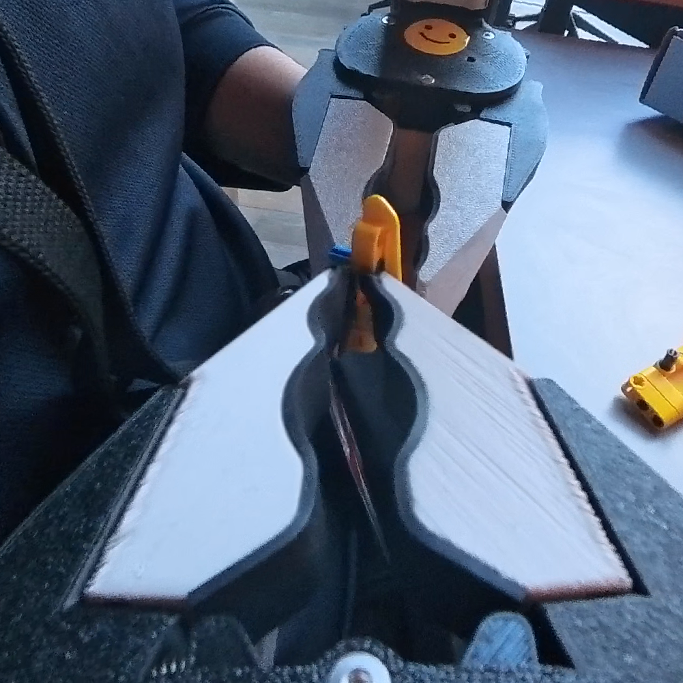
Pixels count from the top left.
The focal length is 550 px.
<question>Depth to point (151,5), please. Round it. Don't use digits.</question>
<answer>eighteen centimetres</answer>
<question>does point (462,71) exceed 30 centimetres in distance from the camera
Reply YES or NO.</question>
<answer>NO</answer>
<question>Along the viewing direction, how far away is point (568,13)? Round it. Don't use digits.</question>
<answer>seventy-one centimetres</answer>
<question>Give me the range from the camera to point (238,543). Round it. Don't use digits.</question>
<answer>seven centimetres</answer>
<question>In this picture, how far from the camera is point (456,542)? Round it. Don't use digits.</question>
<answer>seven centimetres</answer>
